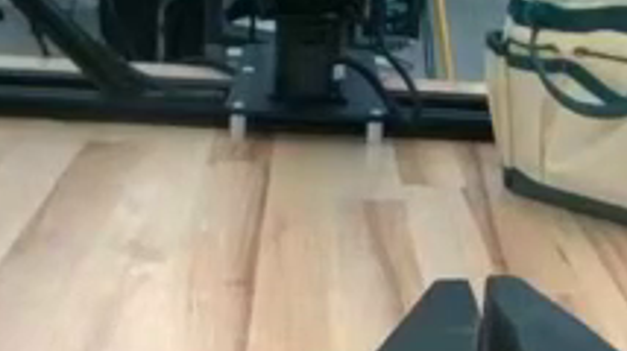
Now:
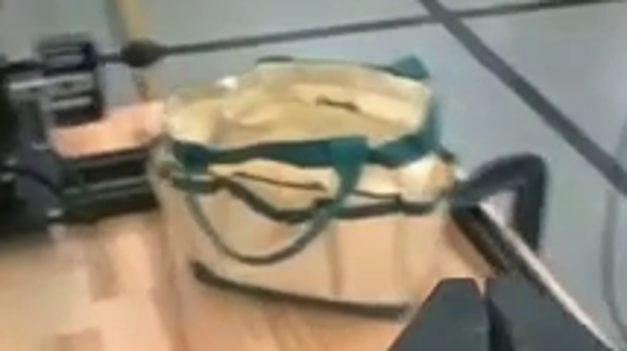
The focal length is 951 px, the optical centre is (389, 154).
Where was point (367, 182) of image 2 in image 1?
out of view
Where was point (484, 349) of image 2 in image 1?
on the gripper
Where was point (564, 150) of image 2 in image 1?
out of view
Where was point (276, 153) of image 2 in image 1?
out of view
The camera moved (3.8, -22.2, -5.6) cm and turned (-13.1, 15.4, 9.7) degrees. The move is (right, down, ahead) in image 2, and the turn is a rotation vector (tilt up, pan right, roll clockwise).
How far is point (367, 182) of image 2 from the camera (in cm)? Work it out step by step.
Match in image 1: out of view, so can't triangulate
Depth by eye ≈ 61.8 cm
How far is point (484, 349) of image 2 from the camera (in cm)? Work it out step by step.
Match in image 1: it moves with the camera, so can't triangulate
Depth by eye ≈ 8.4 cm
